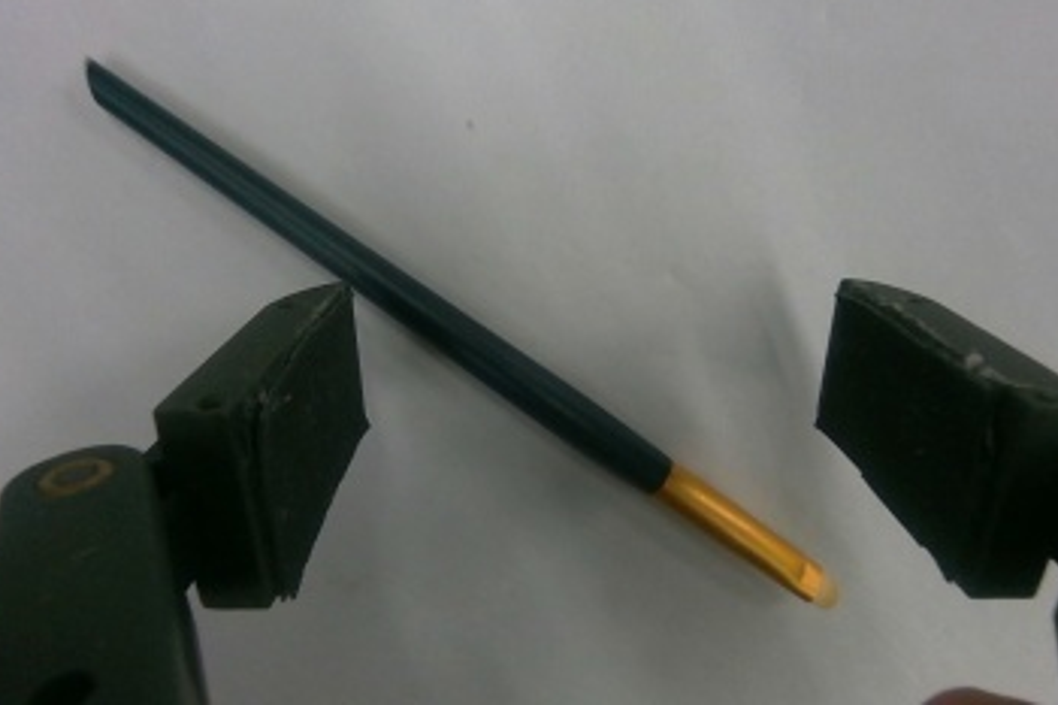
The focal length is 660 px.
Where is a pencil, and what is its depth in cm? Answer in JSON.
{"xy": [518, 379], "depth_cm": 11.0}
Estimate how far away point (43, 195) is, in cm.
10.4
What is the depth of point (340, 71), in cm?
10.3
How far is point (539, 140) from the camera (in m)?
0.106
